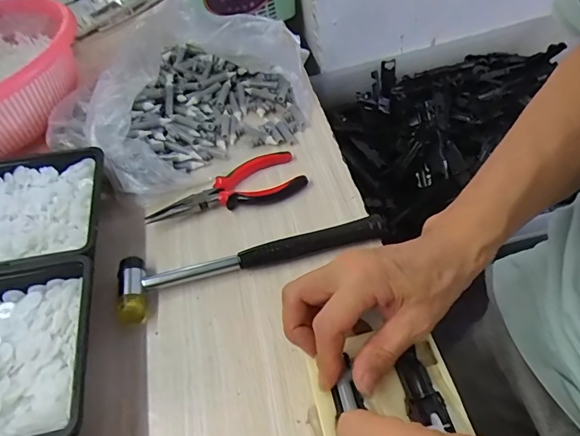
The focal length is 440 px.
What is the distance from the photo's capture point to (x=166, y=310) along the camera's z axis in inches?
14.83

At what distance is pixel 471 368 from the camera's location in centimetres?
40.6

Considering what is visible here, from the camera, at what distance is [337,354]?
0.28 meters

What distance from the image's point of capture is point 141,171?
43.3 centimetres

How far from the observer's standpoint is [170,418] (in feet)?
1.03

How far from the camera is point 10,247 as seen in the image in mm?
385

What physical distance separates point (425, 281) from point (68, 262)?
0.27 m

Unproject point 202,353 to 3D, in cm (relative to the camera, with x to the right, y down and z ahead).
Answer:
(-6.9, 10.7, 34.5)

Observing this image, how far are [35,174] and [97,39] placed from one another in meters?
0.41

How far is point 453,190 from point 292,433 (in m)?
0.42

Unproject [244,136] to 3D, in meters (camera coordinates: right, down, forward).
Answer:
(-0.052, -0.094, 0.502)

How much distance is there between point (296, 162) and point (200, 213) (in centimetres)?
11.6

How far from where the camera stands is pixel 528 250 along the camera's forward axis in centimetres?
42.0

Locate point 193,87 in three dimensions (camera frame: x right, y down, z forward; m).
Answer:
(-0.120, -0.163, 0.541)

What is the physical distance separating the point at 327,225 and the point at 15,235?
0.29 meters

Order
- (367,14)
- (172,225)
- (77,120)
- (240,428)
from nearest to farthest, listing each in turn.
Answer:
(240,428)
(172,225)
(77,120)
(367,14)

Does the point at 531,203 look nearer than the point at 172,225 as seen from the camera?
Yes

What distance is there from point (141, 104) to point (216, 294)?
0.866 feet

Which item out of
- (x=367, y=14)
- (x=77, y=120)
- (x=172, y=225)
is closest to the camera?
(x=172, y=225)

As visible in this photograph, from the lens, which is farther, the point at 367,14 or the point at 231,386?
the point at 367,14

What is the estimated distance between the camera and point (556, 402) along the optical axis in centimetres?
35.0

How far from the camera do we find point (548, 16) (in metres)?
0.67
